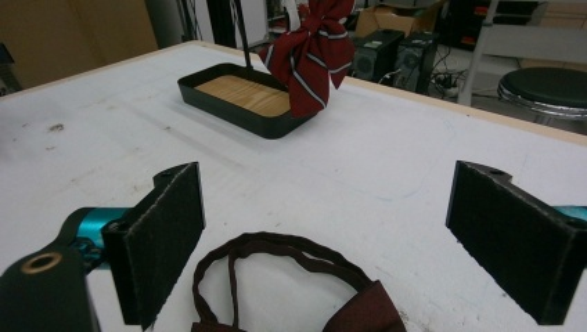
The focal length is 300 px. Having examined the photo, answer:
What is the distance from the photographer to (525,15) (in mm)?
1886

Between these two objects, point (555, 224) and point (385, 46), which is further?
point (385, 46)

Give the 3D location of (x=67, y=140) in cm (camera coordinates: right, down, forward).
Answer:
(-28.2, -3.1, 37.2)

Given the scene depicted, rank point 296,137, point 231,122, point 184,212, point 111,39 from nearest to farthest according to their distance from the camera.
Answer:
point 184,212 < point 296,137 < point 231,122 < point 111,39

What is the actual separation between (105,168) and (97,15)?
1785 millimetres

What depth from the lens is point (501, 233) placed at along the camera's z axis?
3.03 inches

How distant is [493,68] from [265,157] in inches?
95.02

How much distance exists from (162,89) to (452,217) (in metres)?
0.489

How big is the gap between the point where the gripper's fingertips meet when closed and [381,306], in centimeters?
10.0

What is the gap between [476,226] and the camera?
87 mm

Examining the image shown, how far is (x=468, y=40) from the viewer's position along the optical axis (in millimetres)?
2427

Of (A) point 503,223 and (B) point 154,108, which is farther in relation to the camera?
(B) point 154,108

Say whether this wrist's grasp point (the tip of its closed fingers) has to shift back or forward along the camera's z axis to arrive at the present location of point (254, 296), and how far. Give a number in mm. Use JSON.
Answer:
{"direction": "forward", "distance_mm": 87}

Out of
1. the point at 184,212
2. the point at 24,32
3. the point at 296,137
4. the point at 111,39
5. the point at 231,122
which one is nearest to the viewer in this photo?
the point at 184,212

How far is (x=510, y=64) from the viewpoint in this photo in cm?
213.3

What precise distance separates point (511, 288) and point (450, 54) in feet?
9.030

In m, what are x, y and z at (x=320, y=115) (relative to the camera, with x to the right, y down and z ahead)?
(0.035, -0.065, 0.392)

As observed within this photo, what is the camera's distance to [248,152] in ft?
1.090

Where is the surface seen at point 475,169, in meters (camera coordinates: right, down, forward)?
(0.054, 0.001, 0.088)

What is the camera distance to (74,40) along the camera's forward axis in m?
1.613

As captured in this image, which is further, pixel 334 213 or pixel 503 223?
pixel 334 213

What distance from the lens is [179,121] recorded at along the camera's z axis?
399mm

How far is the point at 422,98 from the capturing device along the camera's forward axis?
1.480 ft

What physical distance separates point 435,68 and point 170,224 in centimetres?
230.3

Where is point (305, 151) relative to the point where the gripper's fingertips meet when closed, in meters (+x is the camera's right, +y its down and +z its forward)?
(0.004, -0.022, 0.218)

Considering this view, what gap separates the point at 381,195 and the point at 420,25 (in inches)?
96.95

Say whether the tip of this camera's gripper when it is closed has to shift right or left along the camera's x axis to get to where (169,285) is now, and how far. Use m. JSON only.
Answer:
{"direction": "left", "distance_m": 0.040}
